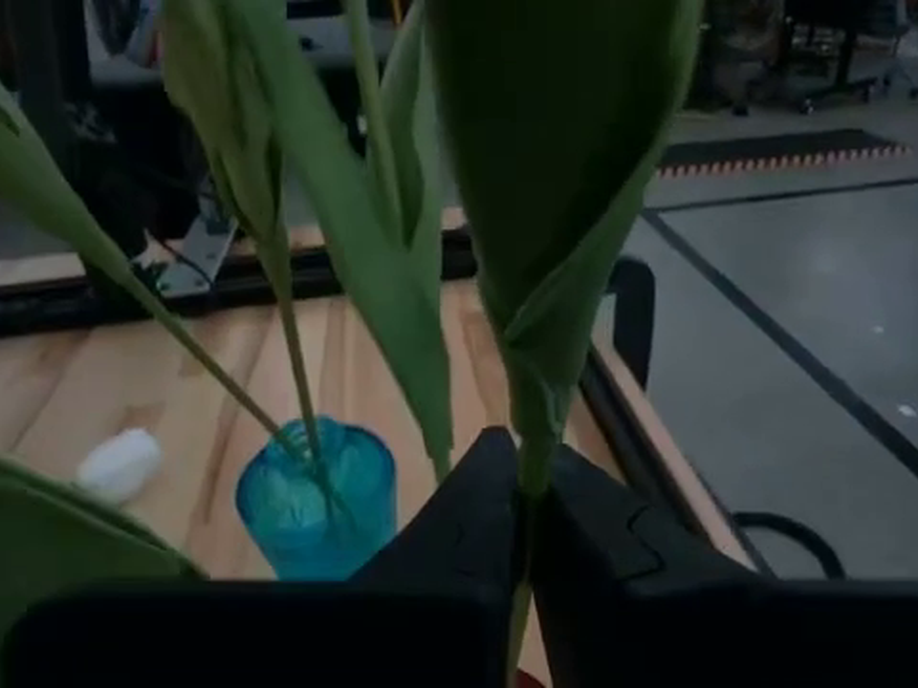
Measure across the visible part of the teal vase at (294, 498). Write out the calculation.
Actual size ≈ 6.8 cm
Opposite edges: (236, 498), (394, 498)
Apparent size = 394 - 236 = 158 px
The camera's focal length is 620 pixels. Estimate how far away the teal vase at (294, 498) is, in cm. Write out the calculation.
Distance = focal length * actual size / apparent size = 620 * 6.8 / 158 = 26.7 cm
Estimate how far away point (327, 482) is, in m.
0.259
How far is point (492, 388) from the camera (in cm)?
43.7
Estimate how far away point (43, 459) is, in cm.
40.3
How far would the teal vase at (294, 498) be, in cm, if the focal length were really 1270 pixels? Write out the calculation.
Distance = focal length * actual size / apparent size = 1270 * 6.8 / 158 = 54.7 cm
